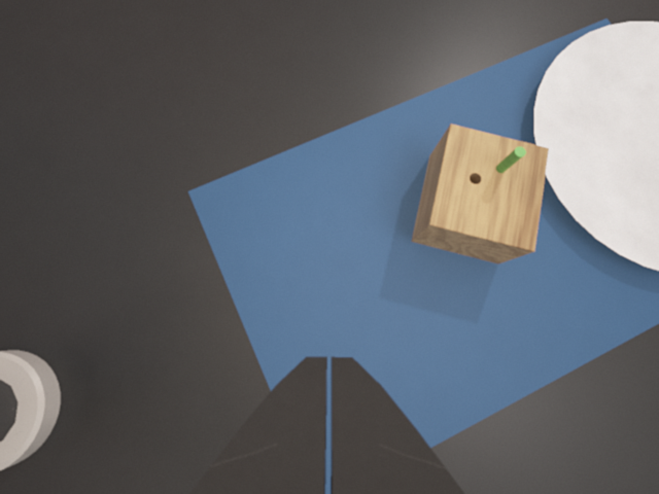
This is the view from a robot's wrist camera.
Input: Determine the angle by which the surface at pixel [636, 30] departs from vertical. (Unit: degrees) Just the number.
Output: 79
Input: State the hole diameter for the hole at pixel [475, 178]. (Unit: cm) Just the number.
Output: 1.0
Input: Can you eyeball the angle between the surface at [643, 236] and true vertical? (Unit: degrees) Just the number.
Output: 79
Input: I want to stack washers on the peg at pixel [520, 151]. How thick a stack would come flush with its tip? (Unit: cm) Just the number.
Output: 2.9
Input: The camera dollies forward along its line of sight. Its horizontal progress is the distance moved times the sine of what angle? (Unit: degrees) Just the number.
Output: 12
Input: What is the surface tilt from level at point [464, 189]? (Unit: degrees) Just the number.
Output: 0
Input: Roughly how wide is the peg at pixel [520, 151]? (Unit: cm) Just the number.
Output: 0.8
